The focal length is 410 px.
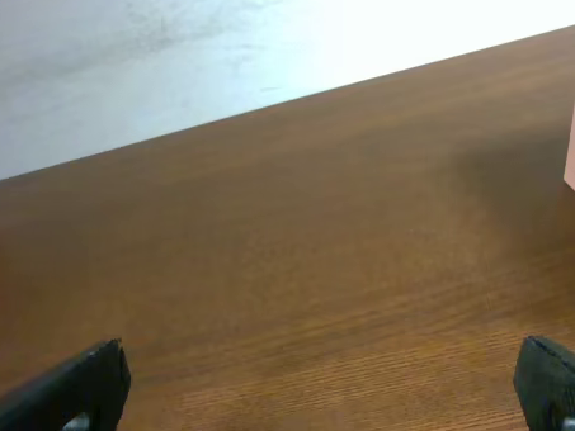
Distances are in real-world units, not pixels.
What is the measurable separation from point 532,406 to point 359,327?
0.615ft

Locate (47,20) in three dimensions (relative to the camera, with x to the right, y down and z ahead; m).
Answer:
(-0.300, -0.245, 0.543)

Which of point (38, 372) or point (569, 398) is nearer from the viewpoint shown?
point (569, 398)

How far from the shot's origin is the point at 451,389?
0.721 feet

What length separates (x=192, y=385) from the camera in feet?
0.905

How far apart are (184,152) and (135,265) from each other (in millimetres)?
208

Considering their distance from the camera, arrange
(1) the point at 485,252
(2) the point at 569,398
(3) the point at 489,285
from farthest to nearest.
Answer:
(1) the point at 485,252, (3) the point at 489,285, (2) the point at 569,398

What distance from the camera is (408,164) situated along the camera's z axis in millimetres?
392

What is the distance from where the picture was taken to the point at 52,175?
2.080 ft

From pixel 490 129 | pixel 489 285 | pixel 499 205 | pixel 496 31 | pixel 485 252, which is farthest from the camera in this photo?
pixel 496 31

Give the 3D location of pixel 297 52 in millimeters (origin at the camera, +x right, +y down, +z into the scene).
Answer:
(15, -220, 557)

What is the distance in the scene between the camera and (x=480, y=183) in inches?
13.38

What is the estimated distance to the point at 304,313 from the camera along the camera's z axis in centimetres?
29.3

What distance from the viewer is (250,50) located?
55.7cm

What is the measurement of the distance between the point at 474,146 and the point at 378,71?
0.236 meters

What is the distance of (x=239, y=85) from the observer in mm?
587

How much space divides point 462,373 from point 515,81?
14.75 inches

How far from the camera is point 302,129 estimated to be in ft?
1.687

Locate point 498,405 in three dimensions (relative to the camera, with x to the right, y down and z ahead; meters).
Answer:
(0.111, 0.100, 0.206)

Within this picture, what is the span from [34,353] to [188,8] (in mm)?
420

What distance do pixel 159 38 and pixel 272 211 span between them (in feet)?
1.023

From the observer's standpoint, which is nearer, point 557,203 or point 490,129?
point 557,203
